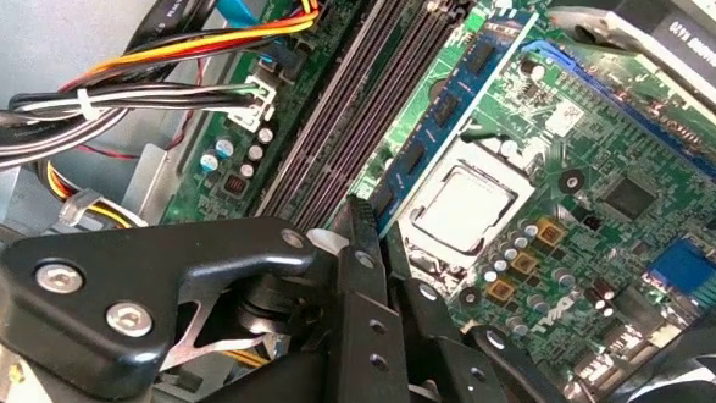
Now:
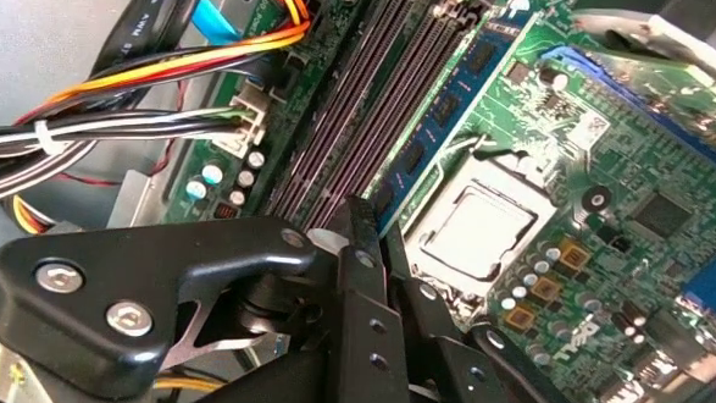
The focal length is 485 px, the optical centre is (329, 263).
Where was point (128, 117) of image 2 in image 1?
[158, 89]
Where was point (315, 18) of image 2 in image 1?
[323, 9]
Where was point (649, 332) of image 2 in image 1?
[617, 306]
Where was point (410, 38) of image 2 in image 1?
[406, 30]
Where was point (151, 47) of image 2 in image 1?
[181, 27]
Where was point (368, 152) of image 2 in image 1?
[367, 131]
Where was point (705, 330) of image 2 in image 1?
[668, 306]
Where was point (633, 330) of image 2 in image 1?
[603, 303]
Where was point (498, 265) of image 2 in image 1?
[481, 240]
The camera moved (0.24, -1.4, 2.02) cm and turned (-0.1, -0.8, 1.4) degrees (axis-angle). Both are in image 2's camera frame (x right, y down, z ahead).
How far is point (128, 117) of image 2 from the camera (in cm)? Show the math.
Same point in image 1: (158, 89)
Lens distortion: small
Without the rotation = (158, 89) rotated by (0.1, 0.8, -1.4) degrees = (161, 93)
Disparity in x = 161 - 128 = 33 px
Pixels from centre = 161 - 329 = -168 px
Depth = (focal length * move right - pixels from centre * move ahead) / disparity = (485 * 0.24 - (-168) * 2.02) / 33 = (116.4 - (-339.36)) / 33 = 455.76 / 33 = 13.8 cm
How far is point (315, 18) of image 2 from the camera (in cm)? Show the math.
Same point in image 1: (323, 9)
Lens distortion: small
Without the rotation = (323, 9) rotated by (0.1, 0.8, -1.4) degrees = (324, 8)
Disparity in y = 8 - 18 = -10 px
Pixels from centre = 8 - 263 = -255 px
Depth = (focal length * move down - pixels from centre * move ahead) / disparity = (485 * (-1.4) - (-255) * 2.02) / (-10) = (-679 - (-515.1)) / (-10) = -163.9 / (-10) = 16.4 cm
